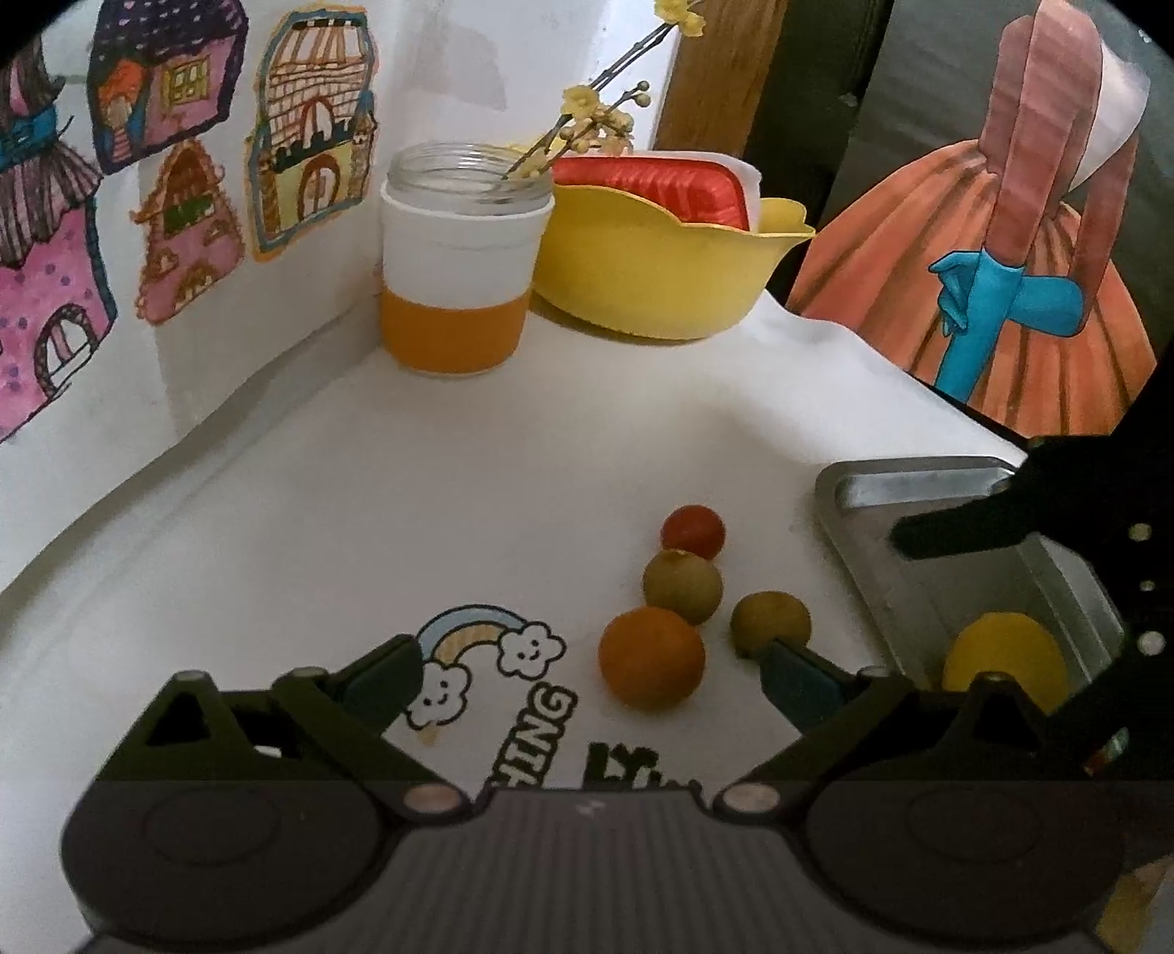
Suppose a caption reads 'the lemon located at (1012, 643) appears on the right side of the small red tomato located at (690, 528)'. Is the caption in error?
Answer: No
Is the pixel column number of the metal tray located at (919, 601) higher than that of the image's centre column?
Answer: Yes
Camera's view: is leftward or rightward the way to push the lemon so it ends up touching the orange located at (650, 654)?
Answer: Leftward
